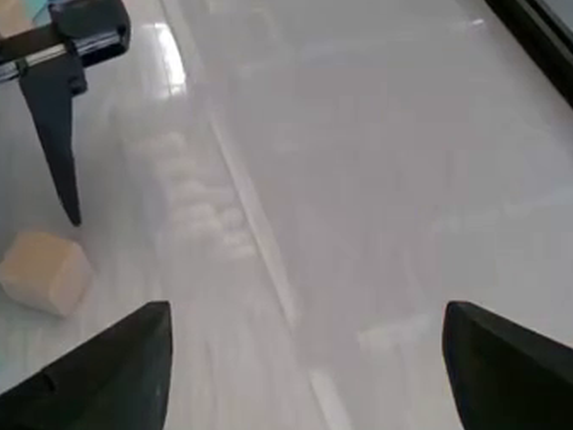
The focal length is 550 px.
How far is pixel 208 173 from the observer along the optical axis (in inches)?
13.07

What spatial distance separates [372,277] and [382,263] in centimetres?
1.1

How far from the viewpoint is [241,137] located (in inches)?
13.72

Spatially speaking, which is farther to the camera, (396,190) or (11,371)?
(396,190)

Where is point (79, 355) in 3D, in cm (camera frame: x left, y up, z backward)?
(2.9, -2.0, -7.6)

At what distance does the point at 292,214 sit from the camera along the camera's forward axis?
1.052ft

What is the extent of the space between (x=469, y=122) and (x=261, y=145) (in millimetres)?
137

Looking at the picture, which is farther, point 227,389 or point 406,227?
point 406,227

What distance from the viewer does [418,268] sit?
1.008 ft

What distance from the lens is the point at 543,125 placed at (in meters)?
0.373

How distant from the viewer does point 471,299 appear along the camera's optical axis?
0.300 metres

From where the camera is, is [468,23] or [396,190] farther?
[468,23]

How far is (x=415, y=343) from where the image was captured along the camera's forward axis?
0.931ft

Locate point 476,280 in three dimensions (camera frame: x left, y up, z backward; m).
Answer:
(-0.103, -0.036, -0.306)

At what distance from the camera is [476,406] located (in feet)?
0.306

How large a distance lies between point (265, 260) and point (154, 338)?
21.5 centimetres

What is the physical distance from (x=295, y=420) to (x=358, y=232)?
0.111m

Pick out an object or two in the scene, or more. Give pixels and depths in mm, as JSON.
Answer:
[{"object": "cube", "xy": [41, 270], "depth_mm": 255}]
